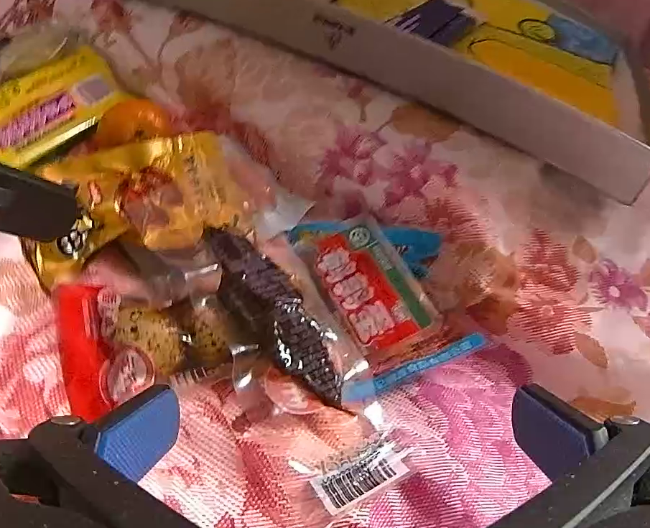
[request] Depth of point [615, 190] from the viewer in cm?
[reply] approx. 25.3 cm
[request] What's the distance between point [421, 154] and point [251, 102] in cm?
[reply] approx. 9.3 cm
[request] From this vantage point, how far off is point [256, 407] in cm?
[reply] approx. 18.9 cm
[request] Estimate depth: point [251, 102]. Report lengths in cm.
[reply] approx. 27.4 cm
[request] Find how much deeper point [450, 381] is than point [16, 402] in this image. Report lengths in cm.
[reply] approx. 6.1 cm
